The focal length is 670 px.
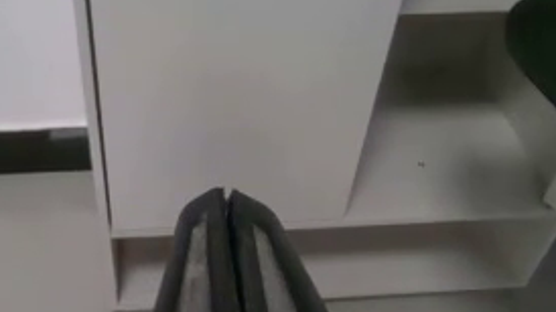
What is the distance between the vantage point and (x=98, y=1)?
1.452 feet

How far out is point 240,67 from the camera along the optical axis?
503 millimetres

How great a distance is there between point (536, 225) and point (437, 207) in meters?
0.13

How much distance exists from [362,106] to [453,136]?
22.8 cm

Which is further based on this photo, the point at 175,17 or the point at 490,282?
the point at 490,282

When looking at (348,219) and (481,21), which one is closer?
(348,219)

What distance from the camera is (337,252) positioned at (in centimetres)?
75.5

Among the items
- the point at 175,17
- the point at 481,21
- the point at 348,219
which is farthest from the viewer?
the point at 481,21

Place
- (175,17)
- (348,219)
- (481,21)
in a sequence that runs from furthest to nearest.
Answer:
(481,21) > (348,219) > (175,17)

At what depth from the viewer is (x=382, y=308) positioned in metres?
0.73

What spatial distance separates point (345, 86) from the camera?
53.7cm

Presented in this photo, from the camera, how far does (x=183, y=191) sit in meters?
0.57

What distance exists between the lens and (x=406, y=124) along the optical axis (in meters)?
0.75

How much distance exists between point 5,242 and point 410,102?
48.3 cm

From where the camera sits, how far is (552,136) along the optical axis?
0.69m

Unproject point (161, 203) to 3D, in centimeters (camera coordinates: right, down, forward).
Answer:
(-10.3, 4.1, 57.0)

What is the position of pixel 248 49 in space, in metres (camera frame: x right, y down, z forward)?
(-0.024, -0.076, 0.495)

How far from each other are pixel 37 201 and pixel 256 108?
36.1cm

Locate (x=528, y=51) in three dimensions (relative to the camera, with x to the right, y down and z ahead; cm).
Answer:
(14.2, -5.8, 41.8)

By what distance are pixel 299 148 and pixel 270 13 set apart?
13.0 cm

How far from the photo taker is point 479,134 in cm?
75.1

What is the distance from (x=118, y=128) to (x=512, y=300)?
498mm

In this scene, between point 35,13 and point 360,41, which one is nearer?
point 360,41
